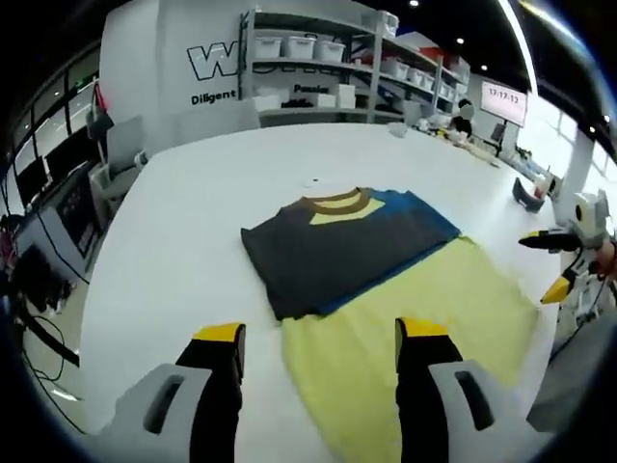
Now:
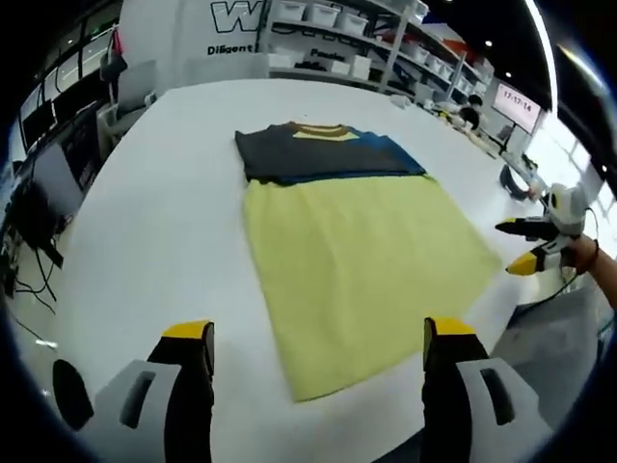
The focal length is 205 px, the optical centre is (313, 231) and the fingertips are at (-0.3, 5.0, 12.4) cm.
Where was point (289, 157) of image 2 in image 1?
[317, 267]
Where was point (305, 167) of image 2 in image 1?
[340, 279]
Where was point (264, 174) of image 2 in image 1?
[297, 307]
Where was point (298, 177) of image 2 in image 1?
[337, 299]
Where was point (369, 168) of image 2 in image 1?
[408, 254]
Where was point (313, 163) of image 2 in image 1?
[347, 269]
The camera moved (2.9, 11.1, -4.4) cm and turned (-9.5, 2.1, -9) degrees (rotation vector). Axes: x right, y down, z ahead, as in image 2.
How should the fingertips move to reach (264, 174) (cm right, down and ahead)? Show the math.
Same point in image 1: (297, 307)
Lens distortion: small
Without the rotation = (297, 307) rotated by (9.5, -2.1, 9) degrees = (282, 267)
Shift in y = 267 - 174 = 93 px
Pixels from centre = 267 - 231 = 36 px
Depth = (focal length * move down - pixels from centre * move ahead) / shift = (205 * 11.1 - 36 * (-4.4)) / 93 = (2275.5 - (-158.4)) / 93 = 2433.9 / 93 = 26.2 cm
Right of the camera ~ -6.5 cm
Down from the camera ~ -7.7 cm
From the fingertips = (right, down, depth) - fingertips = (-6.5, -7.7, 26.2) - (-0.3, 5.0, 12.4) = (-6.2, -12.7, 13.8) cm
Would closing now pinch that exact spot? no
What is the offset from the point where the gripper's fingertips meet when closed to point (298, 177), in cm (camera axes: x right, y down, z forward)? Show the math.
Same point in image 1: (337, 299)
Lens distortion: small
Without the rotation = (337, 299) rotated by (9.5, -2.1, 9) degrees = (321, 265)
Shift in y = 265 - 177 = 88 px
Pixels from centre = 265 - 231 = 34 px
Depth = (focal length * move down - pixels from centre * move ahead) / shift = (205 * 11.1 - 34 * (-4.4)) / 88 = (2275.5 - (-149.6)) / 88 = 2425.1 / 88 = 27.6 cm
Right of the camera ~ -2.0 cm
Down from the camera ~ -7.5 cm
From the fingertips = (right, down, depth) - fingertips = (-2.0, -7.5, 27.6) - (-0.3, 5.0, 12.4) = (-1.7, -12.5, 15.2) cm
Would closing now pinch that exact spot? no
